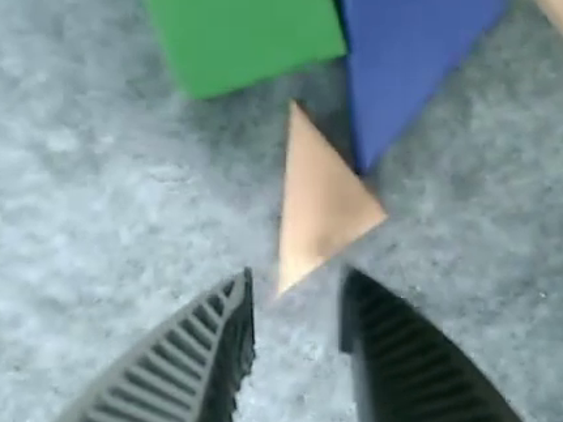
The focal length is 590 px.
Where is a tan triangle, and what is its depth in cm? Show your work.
Position in the image: (320, 203)
Edge pixels: (283, 197), (380, 204)
Size in pixels = sqrt((380 - 283)^2 + (204 - 197)^2) = 97 px
True size ≈ 2.4 cm
Distance = focal length * true size / size in pixels = 590 * 2.4 / 97 = 14.6 cm
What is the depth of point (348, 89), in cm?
13.6
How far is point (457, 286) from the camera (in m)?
0.16
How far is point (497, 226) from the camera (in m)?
0.15
